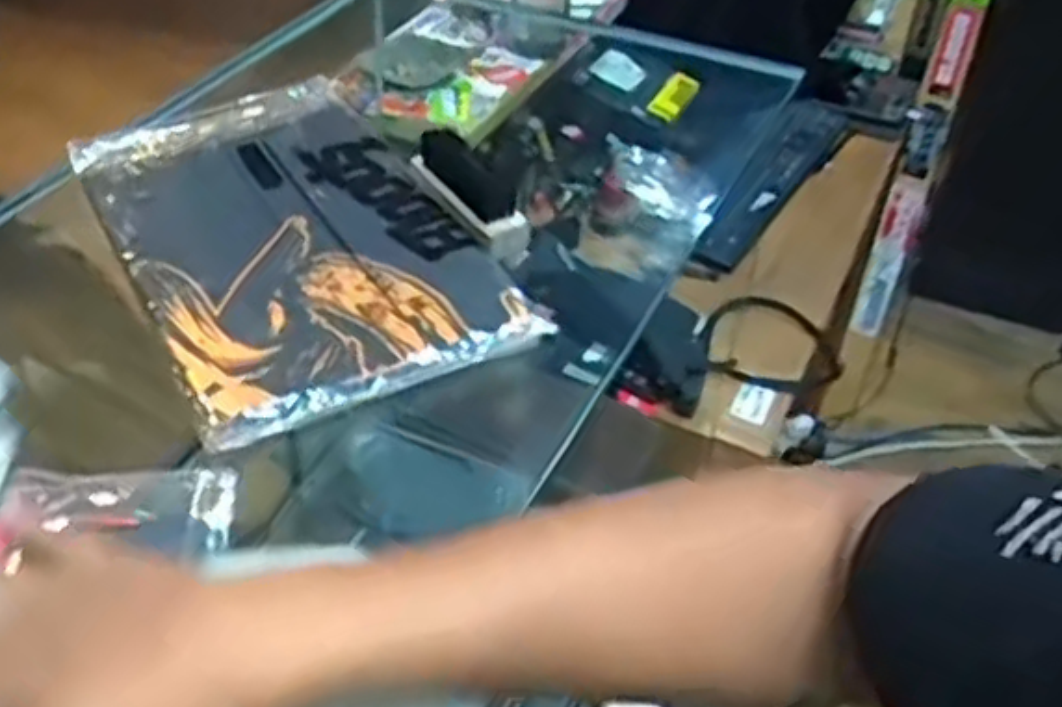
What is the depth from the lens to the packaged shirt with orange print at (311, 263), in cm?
65.5
